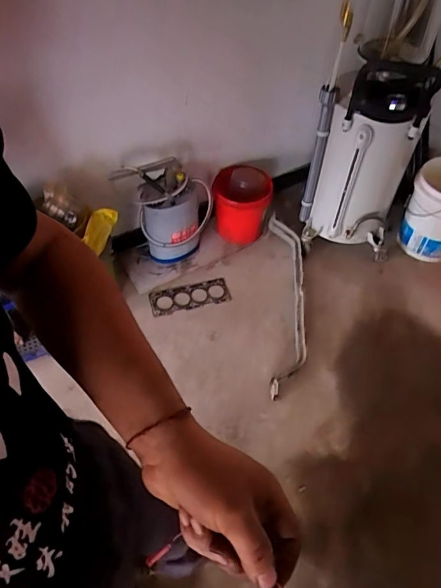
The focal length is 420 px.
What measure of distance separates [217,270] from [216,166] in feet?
1.435

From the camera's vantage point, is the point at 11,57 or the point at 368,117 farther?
the point at 11,57

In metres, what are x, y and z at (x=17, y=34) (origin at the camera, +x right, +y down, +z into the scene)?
(-0.688, -0.881, 1.437)

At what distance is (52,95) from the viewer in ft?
4.858

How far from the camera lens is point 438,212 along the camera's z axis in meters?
1.695

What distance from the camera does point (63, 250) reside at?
39.9 cm

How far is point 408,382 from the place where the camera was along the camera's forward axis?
1.670 m

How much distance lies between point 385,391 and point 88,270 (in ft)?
5.268

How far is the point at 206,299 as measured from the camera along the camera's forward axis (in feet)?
5.740

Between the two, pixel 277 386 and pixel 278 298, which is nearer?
pixel 277 386

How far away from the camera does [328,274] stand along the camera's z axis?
1.776 m

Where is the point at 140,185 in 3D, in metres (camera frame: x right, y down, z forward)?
(-0.297, -0.403, 1.573)

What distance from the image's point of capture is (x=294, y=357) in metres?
1.508

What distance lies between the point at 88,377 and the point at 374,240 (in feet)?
5.402

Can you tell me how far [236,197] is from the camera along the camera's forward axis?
165.1 centimetres

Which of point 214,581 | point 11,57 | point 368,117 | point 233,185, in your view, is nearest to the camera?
point 214,581

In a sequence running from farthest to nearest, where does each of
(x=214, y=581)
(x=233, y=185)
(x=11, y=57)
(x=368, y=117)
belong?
(x=233, y=185), (x=11, y=57), (x=368, y=117), (x=214, y=581)

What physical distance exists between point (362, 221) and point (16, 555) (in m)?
1.670

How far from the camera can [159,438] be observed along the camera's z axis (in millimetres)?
320

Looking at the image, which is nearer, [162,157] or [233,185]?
[162,157]

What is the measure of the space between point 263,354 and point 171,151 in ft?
2.780

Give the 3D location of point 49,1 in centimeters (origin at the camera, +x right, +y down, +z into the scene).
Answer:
(-55.6, -95.0, 137.7)

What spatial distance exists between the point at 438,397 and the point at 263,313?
0.750 metres
